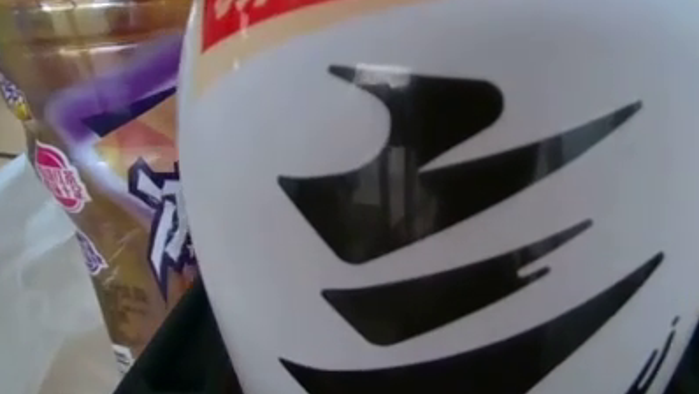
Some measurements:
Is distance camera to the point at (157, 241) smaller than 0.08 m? no
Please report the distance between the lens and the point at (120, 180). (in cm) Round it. 14 cm
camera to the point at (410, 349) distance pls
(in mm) 63 mm
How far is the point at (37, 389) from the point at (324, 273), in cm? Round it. 22 cm
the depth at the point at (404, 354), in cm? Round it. 6 cm
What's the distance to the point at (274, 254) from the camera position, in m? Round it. 0.06 m
